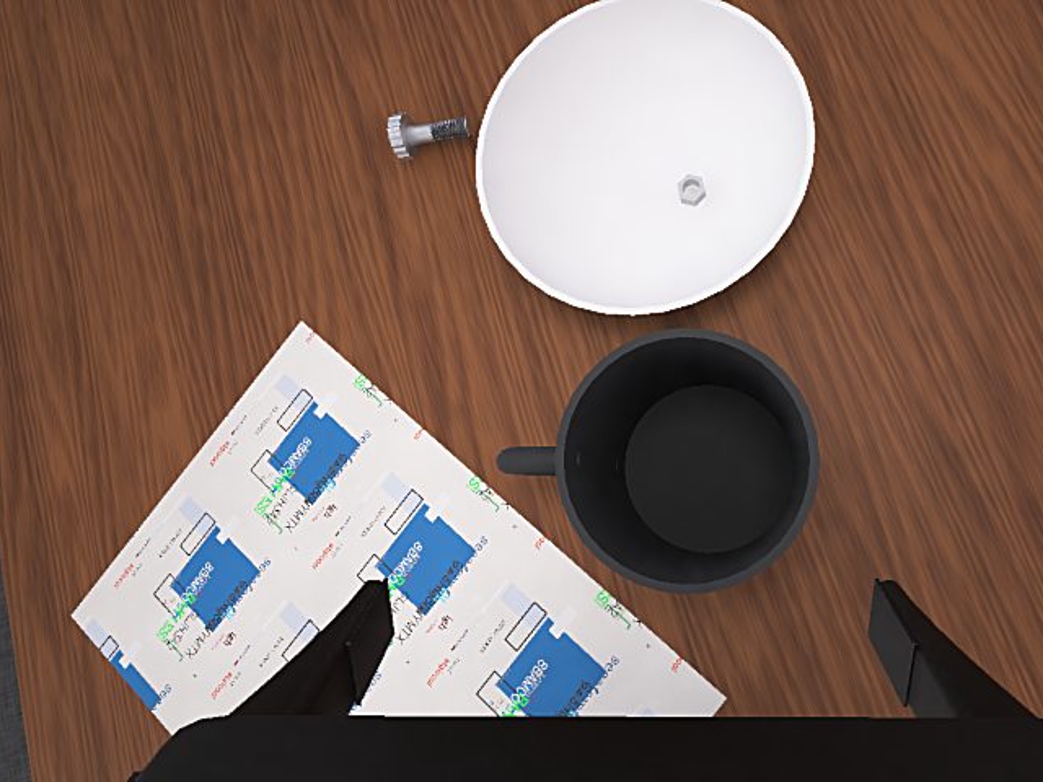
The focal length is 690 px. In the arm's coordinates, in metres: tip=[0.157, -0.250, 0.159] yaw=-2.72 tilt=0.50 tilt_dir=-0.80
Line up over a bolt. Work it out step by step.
Bolt: pixel (422, 134)
Going straight down, the gripper lands at: (708, 534)
Gap right in the picture ~ -0.147 m
Gap up in the picture ~ 0.207 m
Picture right, in the arm's axes = (cos(yaw), sin(yaw)) = (cos(-2.72), sin(-2.72)) = (-0.912, -0.409)
Picture up, in the arm's axes = (-sin(yaw), cos(yaw)) = (0.409, -0.912)
Move = gap right * picture right + gap up * picture up = -0.147 * (-0.912, -0.409) + 0.207 * (0.409, -0.912) = (0.219, -0.129) m
New position = tip + move = (0.157, -0.250) + (0.219, -0.129) = (0.376, -0.379) m
Length of the move = sqrt(0.219**2 + (-0.129)**2) = 0.254 m
Lined up before moving (within 0.02 m)? 0.254 >= 0.02, so no
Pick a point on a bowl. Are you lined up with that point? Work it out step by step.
Bowl: pixel (629, 144)
Going straight down, the gripper lands at: (708, 534)
Gap right in the picture ~ -0.036 m
Gap up in the picture ~ 0.197 m
Picture right, in the arm's axes = (cos(yaw), sin(yaw)) = (cos(-2.72), sin(-2.72)) = (-0.912, -0.409)
Picture up, in the arm's axes = (-sin(yaw), cos(yaw)) = (0.409, -0.912)
Move = gap right * picture right + gap up * picture up = -0.036 * (-0.912, -0.409) + 0.197 * (0.409, -0.912) = (0.113, -0.165) m
New position = tip + move = (0.157, -0.250) + (0.113, -0.165) = (0.270, -0.415) m
Length of the move = sqrt(0.113**2 + (-0.165)**2) = 0.200 m
Lined up (within 0.02 m)? 0.200 >= 0.02, so no
